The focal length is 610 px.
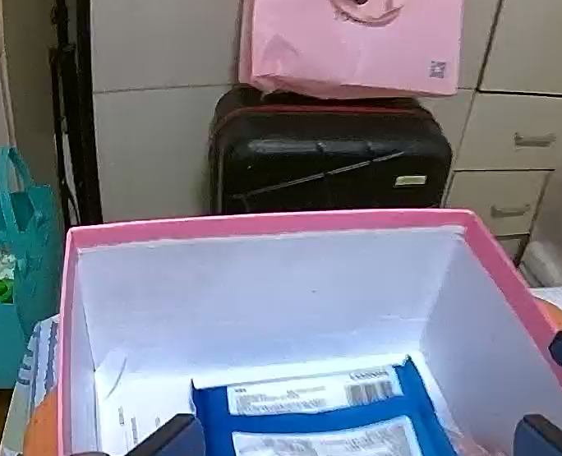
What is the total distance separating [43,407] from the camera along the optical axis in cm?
31.9

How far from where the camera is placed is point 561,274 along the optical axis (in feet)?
4.215

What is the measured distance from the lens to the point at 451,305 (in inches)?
12.84

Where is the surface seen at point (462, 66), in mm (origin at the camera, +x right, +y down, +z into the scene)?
(328, -303, 1070)

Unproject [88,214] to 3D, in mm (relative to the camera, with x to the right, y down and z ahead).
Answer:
(-358, -30, 1099)

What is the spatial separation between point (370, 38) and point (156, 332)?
659mm

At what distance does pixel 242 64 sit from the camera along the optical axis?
88.5 cm

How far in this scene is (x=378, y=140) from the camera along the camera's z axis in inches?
34.54

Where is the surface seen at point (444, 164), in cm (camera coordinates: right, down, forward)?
(24.7, -9.9, 90.6)

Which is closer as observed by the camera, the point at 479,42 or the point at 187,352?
the point at 187,352

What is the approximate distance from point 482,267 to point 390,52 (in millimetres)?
630

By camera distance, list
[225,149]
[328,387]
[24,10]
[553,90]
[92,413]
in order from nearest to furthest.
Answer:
[92,413] → [328,387] → [225,149] → [24,10] → [553,90]

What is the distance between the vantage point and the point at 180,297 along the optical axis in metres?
0.303

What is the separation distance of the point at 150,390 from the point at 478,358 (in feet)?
0.585

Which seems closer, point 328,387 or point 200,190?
point 328,387

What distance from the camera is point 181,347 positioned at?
12.71 inches

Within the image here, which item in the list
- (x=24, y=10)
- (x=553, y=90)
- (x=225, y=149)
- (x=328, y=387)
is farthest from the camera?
(x=553, y=90)

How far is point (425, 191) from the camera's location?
919 mm

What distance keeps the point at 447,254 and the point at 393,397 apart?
0.082m

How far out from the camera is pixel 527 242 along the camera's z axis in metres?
1.394

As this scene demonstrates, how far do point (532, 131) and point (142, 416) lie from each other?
3.649ft

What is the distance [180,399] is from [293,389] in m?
0.063

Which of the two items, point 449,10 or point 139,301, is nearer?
point 139,301
